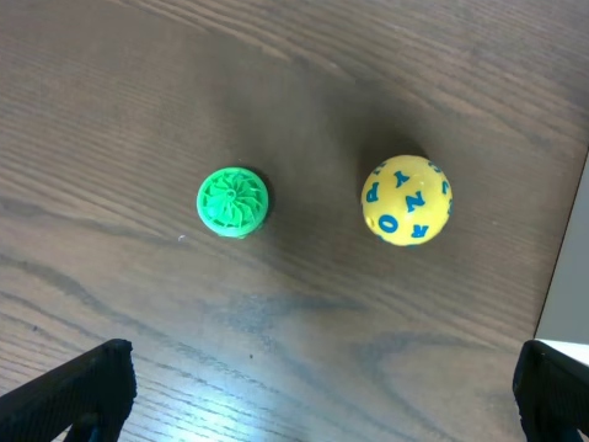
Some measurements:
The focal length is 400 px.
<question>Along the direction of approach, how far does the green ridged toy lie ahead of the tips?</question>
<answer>To be level with the green ridged toy, the gripper must still advance 194 mm.</answer>
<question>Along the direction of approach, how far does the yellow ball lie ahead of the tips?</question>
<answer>To be level with the yellow ball, the gripper must still advance 175 mm.</answer>
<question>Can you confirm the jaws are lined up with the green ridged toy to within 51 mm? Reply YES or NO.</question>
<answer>NO</answer>
